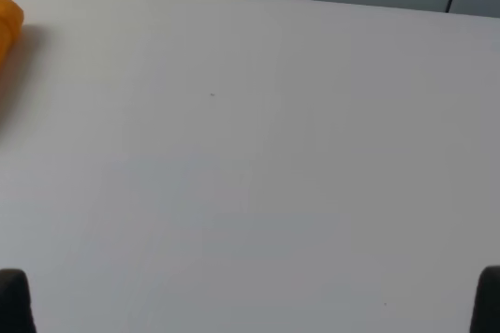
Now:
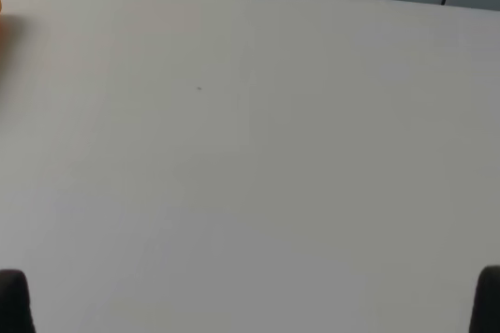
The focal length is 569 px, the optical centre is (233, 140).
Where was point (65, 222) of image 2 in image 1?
[86, 221]
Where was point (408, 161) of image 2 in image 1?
[412, 164]
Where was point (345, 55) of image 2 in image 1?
[351, 62]
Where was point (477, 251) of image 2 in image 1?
[476, 249]
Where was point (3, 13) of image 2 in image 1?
[25, 24]
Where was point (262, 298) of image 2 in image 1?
[272, 293]
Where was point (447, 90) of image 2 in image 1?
[449, 95]
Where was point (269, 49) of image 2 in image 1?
[278, 56]
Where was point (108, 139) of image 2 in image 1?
[126, 144]
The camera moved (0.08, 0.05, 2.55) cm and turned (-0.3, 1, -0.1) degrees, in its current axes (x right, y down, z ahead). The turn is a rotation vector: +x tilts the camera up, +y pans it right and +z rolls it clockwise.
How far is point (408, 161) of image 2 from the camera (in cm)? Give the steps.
Same point in image 1: (412, 164)
Lens distortion: small
Without the rotation = (412, 164) rotated by (0.3, -1, 0.1) degrees = (401, 161)
Parallax in x = 401 - 408 = -7 px, too small to triangulate
Depth ≈ 48.6 cm
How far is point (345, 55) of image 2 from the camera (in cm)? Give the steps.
Same point in image 1: (351, 62)
Lens distortion: small
Without the rotation = (351, 62) rotated by (0.3, -1, 0.1) degrees = (341, 59)
Parallax in x = 341 - 345 = -4 px, too small to triangulate
Depth ≈ 57.0 cm
